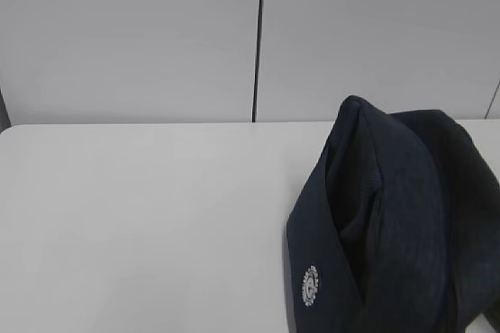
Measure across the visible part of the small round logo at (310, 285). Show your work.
Physical size ≈ 3.6 cm
Edge pixels: (310, 266), (310, 306)
Apparent size = 306 − 266 = 40 px
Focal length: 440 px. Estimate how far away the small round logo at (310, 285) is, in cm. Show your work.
Distance from the camera = focal length × physical size / apparent size = 440 × 3.6 / 40 = 39.6 cm
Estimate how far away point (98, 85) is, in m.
0.691
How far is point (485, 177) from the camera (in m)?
0.312
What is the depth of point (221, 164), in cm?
63.1
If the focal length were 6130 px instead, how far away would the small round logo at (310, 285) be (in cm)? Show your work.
Distance from the camera = focal length × physical size / apparent size = 6130 × 3.6 / 40 = 551.7 cm
